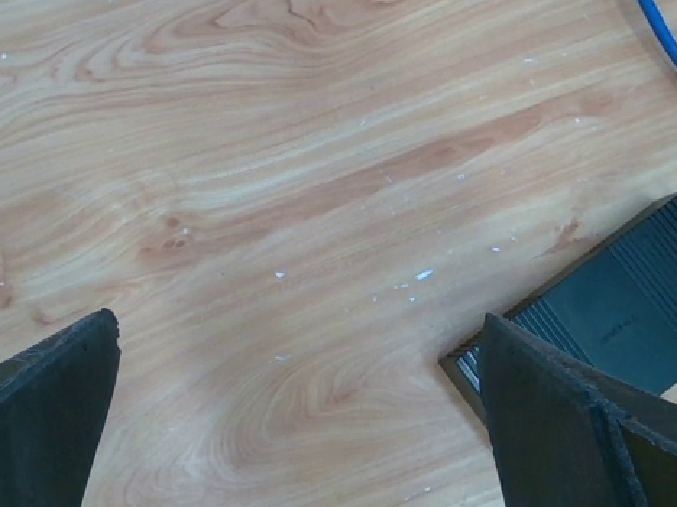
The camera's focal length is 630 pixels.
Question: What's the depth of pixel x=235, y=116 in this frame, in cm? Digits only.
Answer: 31.6

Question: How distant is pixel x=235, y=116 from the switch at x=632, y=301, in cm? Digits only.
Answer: 20.7

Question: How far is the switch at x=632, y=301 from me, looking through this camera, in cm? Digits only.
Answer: 28.5

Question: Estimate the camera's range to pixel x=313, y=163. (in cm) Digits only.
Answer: 31.5

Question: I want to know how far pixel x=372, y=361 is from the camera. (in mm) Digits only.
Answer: 299

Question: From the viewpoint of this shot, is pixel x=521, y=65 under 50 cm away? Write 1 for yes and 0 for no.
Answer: 1

